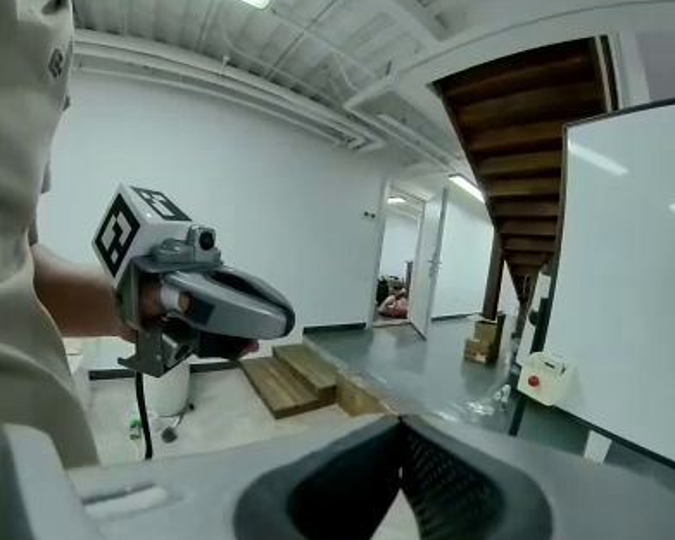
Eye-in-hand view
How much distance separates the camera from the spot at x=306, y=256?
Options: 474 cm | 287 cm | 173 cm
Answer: 287 cm
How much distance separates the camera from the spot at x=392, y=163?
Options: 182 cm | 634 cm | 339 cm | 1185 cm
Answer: 339 cm
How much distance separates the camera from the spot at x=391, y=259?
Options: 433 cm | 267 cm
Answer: 433 cm
